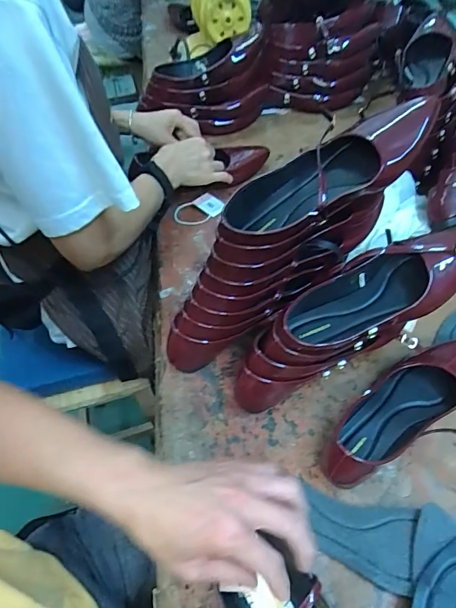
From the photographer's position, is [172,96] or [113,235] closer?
[113,235]

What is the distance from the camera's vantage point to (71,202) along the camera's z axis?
456mm

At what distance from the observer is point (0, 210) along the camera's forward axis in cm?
50.9

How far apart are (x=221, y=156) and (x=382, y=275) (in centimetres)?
43.2

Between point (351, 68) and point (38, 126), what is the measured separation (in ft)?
2.580

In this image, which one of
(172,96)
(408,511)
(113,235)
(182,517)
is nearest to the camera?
(182,517)

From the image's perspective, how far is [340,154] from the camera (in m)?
0.464

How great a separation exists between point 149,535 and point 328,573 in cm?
20.4

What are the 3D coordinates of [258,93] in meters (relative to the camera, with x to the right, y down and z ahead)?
(0.070, -0.438, 0.909)

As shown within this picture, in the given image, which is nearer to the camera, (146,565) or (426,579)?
(426,579)

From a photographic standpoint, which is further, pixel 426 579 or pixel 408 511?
pixel 408 511

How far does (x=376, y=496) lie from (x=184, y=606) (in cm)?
22.4

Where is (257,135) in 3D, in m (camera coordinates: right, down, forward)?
(0.067, -0.349, 0.896)

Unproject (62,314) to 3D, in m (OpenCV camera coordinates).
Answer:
(-0.252, 0.021, 0.643)

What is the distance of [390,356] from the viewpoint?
0.517 m

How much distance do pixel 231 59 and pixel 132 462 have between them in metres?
0.842

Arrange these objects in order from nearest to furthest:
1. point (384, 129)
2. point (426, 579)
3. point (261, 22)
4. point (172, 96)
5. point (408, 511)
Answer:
point (426, 579) < point (408, 511) < point (384, 129) < point (172, 96) < point (261, 22)

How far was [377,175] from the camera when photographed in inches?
16.18

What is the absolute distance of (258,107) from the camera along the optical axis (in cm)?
92.0

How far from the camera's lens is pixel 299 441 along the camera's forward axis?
1.495ft

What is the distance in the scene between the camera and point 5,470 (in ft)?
1.089

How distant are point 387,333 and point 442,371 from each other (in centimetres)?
9.6

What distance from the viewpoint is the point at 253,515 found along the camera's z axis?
28.0 centimetres
